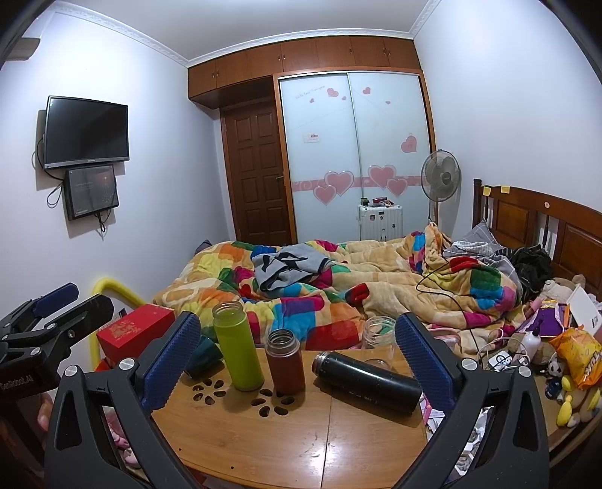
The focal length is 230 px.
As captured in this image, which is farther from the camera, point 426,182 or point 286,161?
point 286,161

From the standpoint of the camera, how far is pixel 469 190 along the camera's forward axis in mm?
1394

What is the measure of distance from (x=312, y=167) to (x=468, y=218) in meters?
1.500

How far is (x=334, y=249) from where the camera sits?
1.313 metres

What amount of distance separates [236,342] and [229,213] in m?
2.853

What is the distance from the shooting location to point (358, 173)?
2.098 m

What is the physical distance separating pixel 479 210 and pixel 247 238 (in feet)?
8.804

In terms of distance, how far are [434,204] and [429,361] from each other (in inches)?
88.80

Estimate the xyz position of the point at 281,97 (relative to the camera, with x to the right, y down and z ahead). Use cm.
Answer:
(-13.2, -151.1, 195.0)

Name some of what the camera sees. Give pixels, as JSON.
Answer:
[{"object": "clear glass jar", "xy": [377, 337]}]

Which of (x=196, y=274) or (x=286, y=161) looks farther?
(x=286, y=161)

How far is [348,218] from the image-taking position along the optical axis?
2.244 m

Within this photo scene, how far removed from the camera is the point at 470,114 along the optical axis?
1116mm

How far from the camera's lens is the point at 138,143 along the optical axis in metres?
1.369

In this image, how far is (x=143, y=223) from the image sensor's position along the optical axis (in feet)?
4.893

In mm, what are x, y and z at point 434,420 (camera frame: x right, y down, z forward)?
(232, 285, 257)

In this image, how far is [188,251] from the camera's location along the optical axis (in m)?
2.123

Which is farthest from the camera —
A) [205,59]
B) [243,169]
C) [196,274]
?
[243,169]
